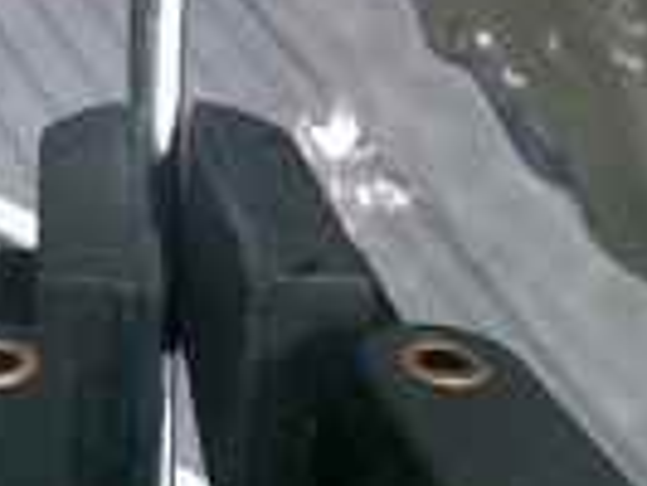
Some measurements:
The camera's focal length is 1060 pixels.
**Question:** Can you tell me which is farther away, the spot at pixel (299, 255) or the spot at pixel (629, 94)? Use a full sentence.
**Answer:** Out of the spot at pixel (299, 255) and the spot at pixel (629, 94), the one further from the camera is the spot at pixel (629, 94).

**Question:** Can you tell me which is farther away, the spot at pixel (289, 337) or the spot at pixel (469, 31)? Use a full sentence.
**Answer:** Out of the spot at pixel (289, 337) and the spot at pixel (469, 31), the one further from the camera is the spot at pixel (469, 31).

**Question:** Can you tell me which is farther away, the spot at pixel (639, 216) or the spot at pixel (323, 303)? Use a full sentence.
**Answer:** Out of the spot at pixel (639, 216) and the spot at pixel (323, 303), the one further from the camera is the spot at pixel (639, 216).

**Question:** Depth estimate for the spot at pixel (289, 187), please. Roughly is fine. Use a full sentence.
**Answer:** The spot at pixel (289, 187) lies at roughly 0.09 m from the camera.

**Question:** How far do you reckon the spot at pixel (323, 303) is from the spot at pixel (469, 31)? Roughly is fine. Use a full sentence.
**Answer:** The direct distance between the spot at pixel (323, 303) and the spot at pixel (469, 31) works out to 0.10 m.

